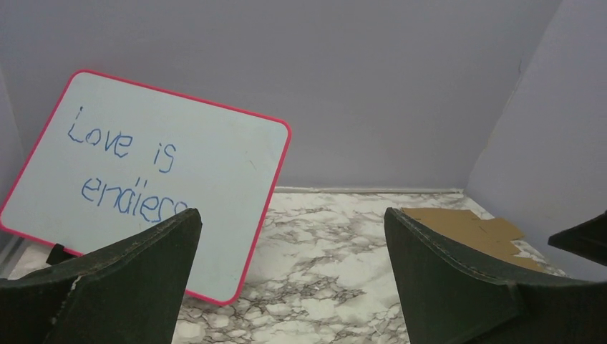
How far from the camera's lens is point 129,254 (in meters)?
0.090

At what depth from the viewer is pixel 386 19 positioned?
677mm

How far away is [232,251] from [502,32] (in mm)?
843

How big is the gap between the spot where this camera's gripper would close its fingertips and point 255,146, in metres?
0.365

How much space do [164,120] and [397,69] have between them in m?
0.541

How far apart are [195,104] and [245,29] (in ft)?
0.651

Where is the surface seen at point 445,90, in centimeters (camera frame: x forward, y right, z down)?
(82.8, 37.4, -22.8)

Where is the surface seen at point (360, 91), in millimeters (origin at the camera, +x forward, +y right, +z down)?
(751, 131, -204)

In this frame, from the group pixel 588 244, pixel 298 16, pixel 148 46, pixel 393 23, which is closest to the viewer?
pixel 588 244

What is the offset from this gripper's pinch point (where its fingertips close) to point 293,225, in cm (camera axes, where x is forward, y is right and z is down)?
(54.1, -2.2, 9.1)

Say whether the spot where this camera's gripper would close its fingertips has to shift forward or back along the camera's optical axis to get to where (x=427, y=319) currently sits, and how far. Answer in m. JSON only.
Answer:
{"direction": "back", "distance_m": 0.051}

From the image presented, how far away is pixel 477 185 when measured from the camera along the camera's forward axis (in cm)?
102.5

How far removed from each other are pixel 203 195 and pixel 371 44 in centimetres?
49.6

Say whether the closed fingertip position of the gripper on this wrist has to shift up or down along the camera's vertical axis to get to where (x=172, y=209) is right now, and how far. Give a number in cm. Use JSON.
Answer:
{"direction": "down", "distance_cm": 3.4}

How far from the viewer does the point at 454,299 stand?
0.081 metres

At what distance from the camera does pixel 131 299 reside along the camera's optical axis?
0.089 metres

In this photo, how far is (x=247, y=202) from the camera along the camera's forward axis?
47.9cm

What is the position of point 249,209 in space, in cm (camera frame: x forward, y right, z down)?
(47.6, -8.7, 5.2)

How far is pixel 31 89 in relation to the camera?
55.3cm

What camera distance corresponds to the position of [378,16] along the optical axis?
66.8 centimetres

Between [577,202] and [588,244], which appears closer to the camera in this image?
[588,244]

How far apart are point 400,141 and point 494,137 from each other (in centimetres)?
33.7

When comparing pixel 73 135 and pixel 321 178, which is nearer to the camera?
pixel 73 135

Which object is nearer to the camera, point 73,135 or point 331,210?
point 73,135

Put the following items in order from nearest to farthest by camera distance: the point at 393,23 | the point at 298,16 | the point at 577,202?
the point at 298,16, the point at 393,23, the point at 577,202

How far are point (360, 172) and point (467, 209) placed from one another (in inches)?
13.71

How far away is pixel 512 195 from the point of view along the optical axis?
35.82 inches
